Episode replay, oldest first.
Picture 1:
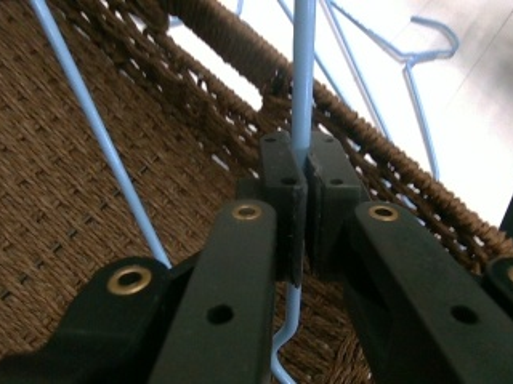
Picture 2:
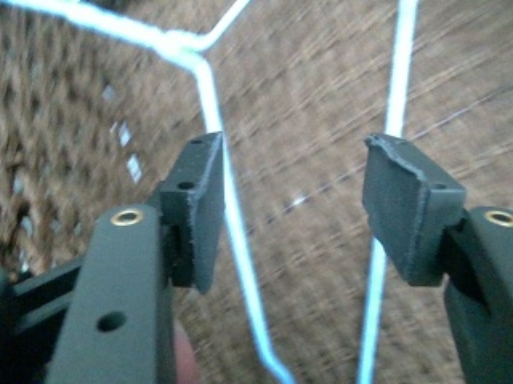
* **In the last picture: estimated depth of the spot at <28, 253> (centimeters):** 10
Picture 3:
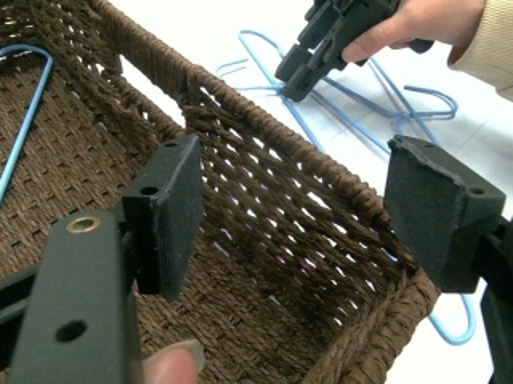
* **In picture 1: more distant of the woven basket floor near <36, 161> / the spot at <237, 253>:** woven basket floor near <36, 161>
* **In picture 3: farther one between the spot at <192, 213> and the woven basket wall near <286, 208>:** woven basket wall near <286, 208>
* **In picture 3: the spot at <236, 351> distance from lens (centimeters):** 20
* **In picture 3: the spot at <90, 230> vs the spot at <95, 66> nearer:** spot at <90, 230>
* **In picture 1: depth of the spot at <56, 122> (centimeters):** 25
